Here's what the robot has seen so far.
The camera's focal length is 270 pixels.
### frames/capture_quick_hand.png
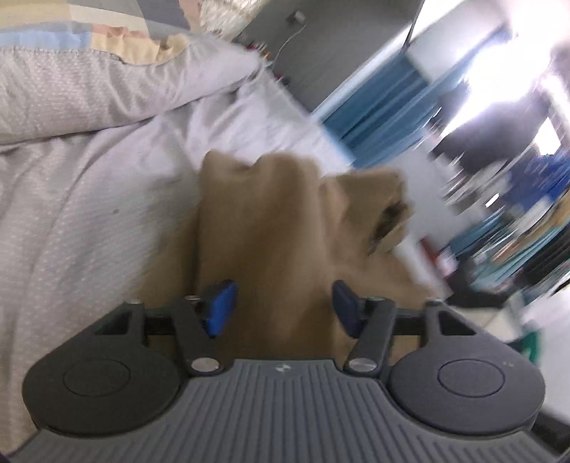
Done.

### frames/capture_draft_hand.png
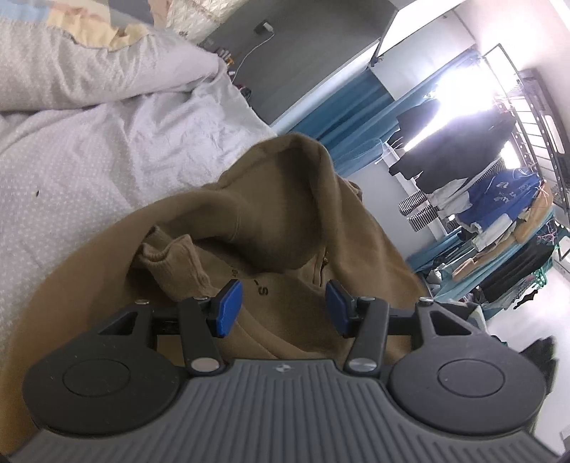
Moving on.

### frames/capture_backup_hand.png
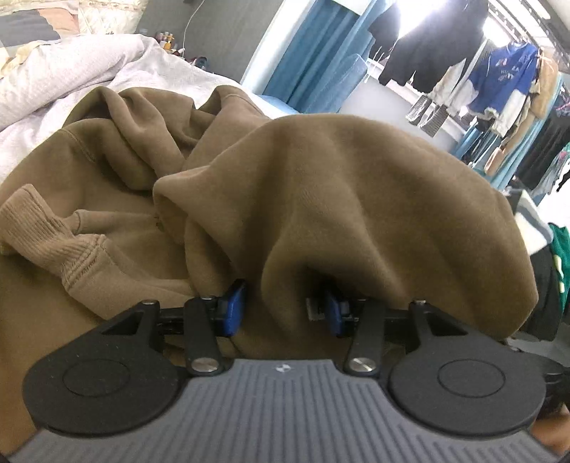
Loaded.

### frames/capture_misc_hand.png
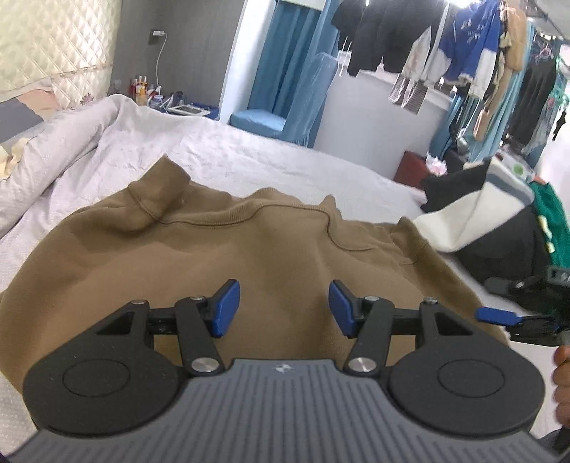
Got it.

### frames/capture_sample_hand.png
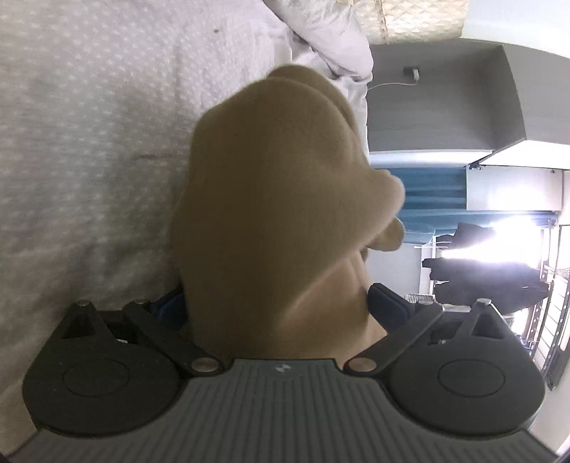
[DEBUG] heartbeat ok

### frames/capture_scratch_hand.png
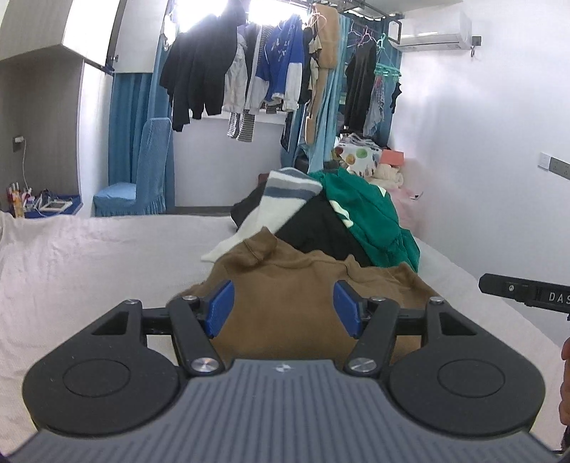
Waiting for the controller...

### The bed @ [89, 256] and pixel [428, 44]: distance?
269.1 cm.

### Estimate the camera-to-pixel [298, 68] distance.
137.7 cm.

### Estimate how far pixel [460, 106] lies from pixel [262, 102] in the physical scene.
152.4 cm.

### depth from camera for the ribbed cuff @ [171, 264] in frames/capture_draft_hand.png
14.8 cm.

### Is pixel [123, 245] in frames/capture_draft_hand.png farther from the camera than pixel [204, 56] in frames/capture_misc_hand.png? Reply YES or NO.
NO.

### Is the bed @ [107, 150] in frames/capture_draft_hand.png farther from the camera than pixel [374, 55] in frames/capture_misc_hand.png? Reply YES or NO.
NO.

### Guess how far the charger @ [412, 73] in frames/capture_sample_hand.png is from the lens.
124.7 cm.

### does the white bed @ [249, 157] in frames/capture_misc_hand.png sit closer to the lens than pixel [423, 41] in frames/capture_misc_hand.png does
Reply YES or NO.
YES.

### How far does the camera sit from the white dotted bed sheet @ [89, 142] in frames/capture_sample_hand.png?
8.9 cm.

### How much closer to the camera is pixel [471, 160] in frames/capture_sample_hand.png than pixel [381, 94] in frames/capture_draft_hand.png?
56.0 cm.

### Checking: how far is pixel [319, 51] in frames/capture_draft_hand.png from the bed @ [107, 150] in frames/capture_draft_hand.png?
138.9 cm.

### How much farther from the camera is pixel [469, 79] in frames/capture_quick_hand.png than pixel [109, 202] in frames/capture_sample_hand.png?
137.4 cm.

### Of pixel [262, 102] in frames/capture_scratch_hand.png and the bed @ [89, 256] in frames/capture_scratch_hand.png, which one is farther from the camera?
Pixel [262, 102] in frames/capture_scratch_hand.png.

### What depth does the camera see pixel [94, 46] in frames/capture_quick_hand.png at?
18.6 cm.

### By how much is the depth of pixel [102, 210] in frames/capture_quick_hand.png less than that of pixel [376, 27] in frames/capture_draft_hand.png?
90.9 cm.

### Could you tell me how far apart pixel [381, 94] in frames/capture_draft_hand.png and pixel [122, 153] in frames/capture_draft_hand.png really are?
230.8 cm.

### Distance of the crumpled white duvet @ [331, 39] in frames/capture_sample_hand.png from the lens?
37.1 cm.

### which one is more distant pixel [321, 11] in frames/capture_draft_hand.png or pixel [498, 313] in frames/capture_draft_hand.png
Pixel [498, 313] in frames/capture_draft_hand.png.

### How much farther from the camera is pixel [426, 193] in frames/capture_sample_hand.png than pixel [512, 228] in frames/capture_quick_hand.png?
99.0 cm.

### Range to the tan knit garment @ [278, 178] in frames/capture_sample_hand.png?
8.5 cm.

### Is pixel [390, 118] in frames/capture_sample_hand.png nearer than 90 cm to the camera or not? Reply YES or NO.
NO.

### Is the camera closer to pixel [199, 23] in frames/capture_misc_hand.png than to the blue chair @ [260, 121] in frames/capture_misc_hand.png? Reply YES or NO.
YES.

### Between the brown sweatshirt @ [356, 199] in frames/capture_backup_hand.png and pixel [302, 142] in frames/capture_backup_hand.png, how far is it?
3.7 cm.

